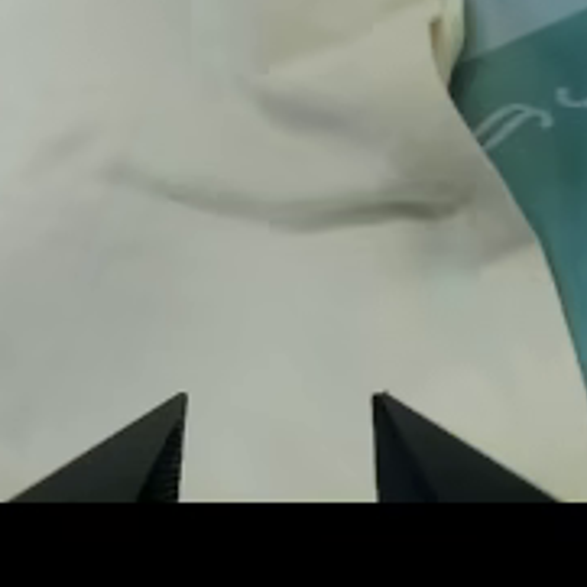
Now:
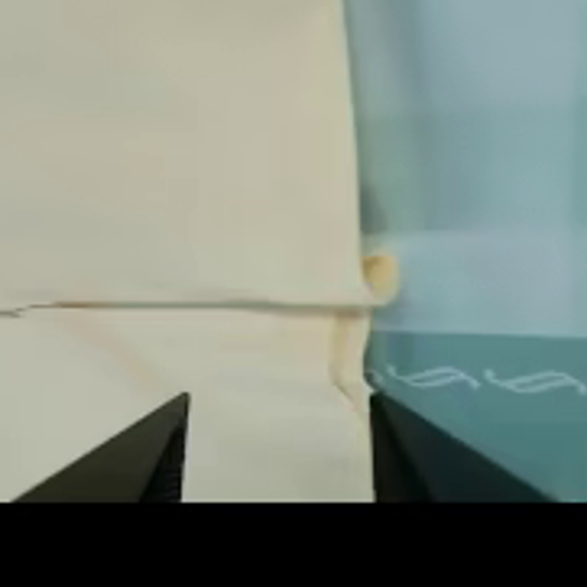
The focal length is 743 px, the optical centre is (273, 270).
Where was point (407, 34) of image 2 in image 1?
out of view
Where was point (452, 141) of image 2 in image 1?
out of view
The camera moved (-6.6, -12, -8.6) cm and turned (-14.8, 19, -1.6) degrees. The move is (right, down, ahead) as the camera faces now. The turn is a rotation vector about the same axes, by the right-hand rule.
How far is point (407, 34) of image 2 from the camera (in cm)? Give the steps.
Match in image 1: out of view, so can't triangulate
Depth: about 22.3 cm
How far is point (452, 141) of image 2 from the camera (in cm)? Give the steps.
Match in image 1: out of view, so can't triangulate
Depth: about 23.4 cm
